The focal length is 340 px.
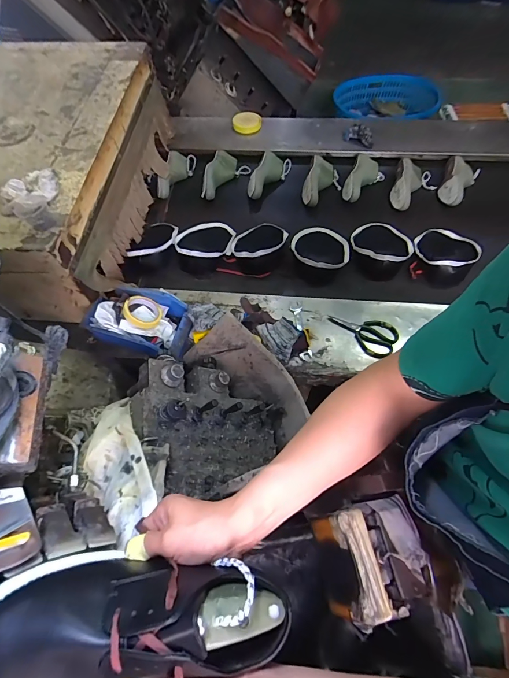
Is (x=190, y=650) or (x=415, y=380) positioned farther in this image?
(x=415, y=380)

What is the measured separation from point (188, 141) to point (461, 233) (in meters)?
1.02

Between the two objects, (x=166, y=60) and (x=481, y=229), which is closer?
(x=481, y=229)

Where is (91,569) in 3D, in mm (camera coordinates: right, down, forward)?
(-157, 221, 327)

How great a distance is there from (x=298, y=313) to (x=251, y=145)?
765 millimetres

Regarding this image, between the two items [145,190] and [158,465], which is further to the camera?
[145,190]

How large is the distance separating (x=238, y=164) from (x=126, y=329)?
0.85 m

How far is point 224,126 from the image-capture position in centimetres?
130.4

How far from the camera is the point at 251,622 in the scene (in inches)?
11.25

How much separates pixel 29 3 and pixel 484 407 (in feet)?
5.99

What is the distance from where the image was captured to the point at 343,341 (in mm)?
924

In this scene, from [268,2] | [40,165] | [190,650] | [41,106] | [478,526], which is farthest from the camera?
[268,2]

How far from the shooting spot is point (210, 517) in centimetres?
33.4

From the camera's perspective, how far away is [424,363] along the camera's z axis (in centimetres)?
35.3

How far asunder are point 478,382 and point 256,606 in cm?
28.2

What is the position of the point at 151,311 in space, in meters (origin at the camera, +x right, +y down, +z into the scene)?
(-0.269, -0.071, 0.893)

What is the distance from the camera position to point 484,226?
1102 mm

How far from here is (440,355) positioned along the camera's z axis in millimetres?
335

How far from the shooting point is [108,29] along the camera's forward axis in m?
1.26

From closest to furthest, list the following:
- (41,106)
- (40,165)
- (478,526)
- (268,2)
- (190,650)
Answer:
(190,650) → (478,526) → (40,165) → (41,106) → (268,2)

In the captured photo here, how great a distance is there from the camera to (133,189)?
3.426 ft

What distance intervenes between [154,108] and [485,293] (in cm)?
127.1

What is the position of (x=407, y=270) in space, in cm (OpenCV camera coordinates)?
(46.7, -20.8, 104.7)
